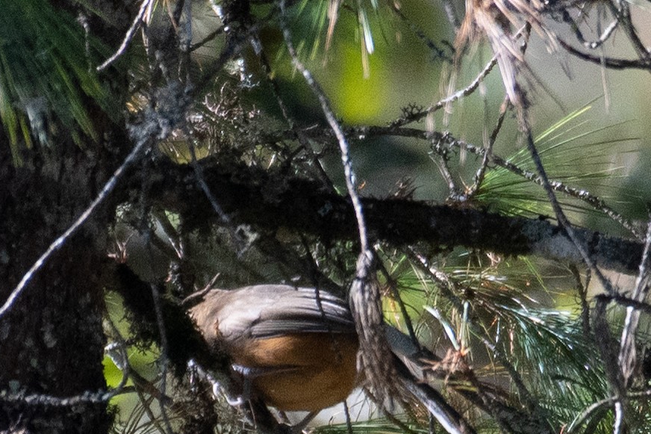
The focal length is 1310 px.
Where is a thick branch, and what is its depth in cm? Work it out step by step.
Position in the image: (381, 214)
Endpoints: (154, 185), (638, 254)
Span in the image = √((638 − 154)² + (254 − 185)²) = 489 px
Real span ≈ 29.2 cm
Depth = focal length × real span / span in the image = 1310 × 29.2 / 489 = 78.2 cm
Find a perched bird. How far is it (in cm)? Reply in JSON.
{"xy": [307, 352], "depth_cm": 86.8}
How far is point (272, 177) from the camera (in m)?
0.779
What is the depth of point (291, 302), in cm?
88.7
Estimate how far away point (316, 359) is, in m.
0.870
